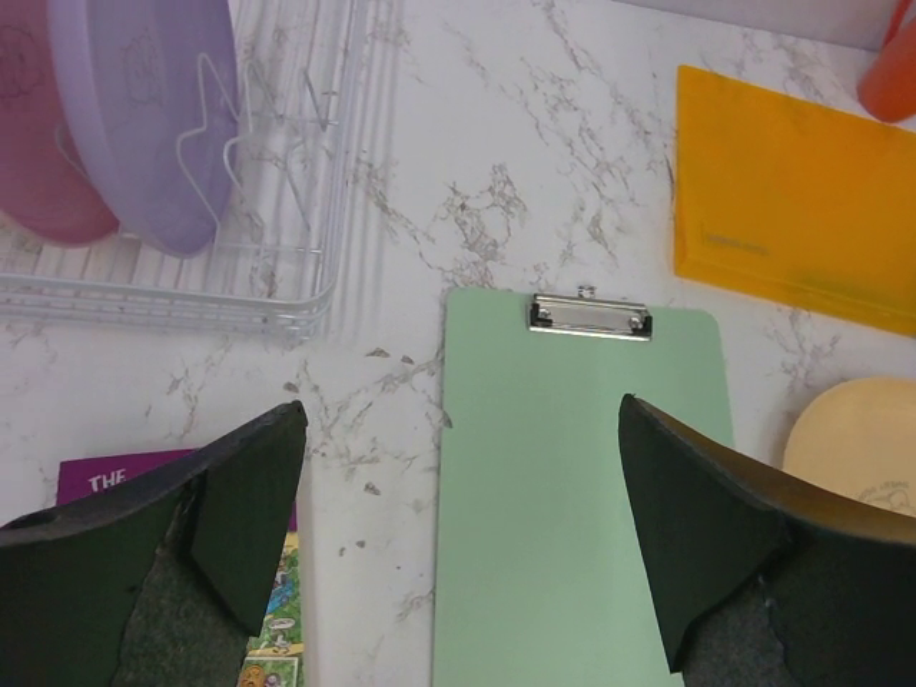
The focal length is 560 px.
Would a leftward move of the gripper carry it toward the pink plate seen at (x=49, y=196)? Write 1 for yes and 0 for no. Answer: 1
compared to the rack seen at (x=265, y=278), is the lilac plate seen at (x=125, y=53) farther from or closer to the camera? Answer: Closer.
If the robot picked up the rack seen at (x=265, y=278), would it need to carry it left or right to reach the lilac plate seen at (x=125, y=53)? Answer: Left.
Is it true that advancing the gripper 10 cm would make its fingertips overshoot the pink plate seen at (x=49, y=196)? Write 1 for yes and 0 for no. Answer: 0
To reach the pink plate seen at (x=49, y=196), which vertical direction in the picture must the lilac plate seen at (x=125, y=53) travel? Answer: Down.
What vertical direction in the picture is the rack seen at (x=265, y=278) from the lilac plate seen at (x=125, y=53), up or down? Answer: Down.
